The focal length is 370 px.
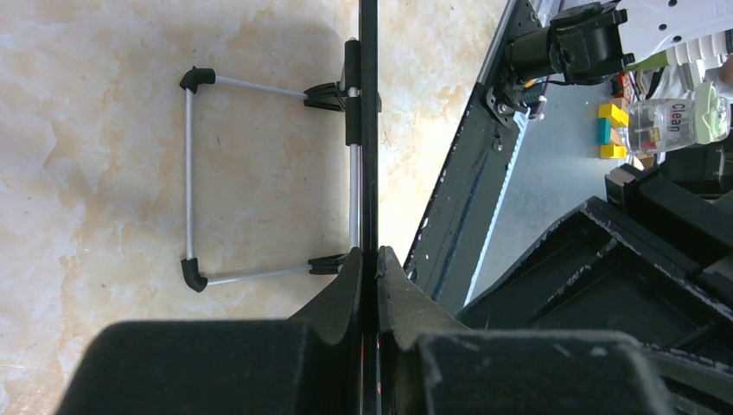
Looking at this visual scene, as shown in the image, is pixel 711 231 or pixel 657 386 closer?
pixel 657 386

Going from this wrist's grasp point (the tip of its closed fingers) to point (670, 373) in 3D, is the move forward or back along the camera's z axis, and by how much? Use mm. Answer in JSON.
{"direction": "back", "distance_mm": 30}

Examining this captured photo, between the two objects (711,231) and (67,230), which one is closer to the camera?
(711,231)

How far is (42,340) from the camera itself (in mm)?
216

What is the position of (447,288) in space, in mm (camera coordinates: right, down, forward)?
(91, 98, 455)

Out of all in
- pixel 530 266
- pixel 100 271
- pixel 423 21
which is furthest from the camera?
pixel 423 21

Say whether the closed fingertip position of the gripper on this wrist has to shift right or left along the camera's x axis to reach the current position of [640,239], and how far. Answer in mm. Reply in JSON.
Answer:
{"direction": "right", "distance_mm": 99}

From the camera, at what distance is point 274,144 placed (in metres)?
0.306

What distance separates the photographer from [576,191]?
2.284 ft

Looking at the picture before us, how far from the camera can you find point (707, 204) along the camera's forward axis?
12.7 centimetres

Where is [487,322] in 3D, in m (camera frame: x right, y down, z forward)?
(0.051, 0.051, 0.165)

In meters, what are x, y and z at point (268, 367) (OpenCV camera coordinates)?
(-0.009, 0.013, 0.031)

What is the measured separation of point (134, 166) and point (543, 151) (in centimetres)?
57.2

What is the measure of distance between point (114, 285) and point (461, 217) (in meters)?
0.365

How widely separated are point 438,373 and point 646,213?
14.8cm

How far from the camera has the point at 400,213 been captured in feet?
1.331

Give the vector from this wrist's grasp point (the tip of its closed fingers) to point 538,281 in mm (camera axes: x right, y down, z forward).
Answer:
(72, 13, 14)

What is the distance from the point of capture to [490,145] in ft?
1.665

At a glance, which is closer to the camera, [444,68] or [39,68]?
[39,68]

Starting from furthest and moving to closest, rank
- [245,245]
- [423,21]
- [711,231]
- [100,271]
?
[423,21] > [245,245] > [100,271] > [711,231]

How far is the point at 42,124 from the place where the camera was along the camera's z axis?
21.3 centimetres

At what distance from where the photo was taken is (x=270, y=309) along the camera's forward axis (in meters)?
0.309

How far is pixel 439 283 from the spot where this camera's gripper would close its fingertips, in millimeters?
317

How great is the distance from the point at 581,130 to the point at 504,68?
0.291 metres

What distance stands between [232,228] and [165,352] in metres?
0.269

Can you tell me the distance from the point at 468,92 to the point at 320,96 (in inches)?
9.20

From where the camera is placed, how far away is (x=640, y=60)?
0.405 metres
